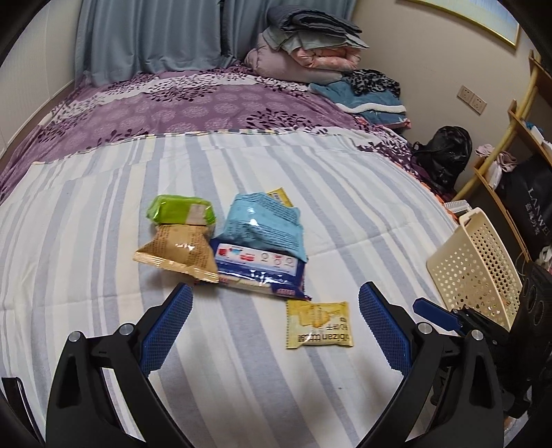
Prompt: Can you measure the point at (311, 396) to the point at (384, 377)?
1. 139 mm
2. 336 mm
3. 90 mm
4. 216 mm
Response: 3.

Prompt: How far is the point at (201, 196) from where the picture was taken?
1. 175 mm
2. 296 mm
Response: 2.

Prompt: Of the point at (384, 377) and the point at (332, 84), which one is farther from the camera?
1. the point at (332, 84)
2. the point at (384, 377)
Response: 1.

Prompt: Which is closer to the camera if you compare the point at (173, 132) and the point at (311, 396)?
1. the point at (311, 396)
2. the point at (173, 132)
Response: 1.

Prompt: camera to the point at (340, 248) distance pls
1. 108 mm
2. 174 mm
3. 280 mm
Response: 3.

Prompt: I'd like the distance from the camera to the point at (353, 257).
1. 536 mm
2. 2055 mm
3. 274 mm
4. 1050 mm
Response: 3.

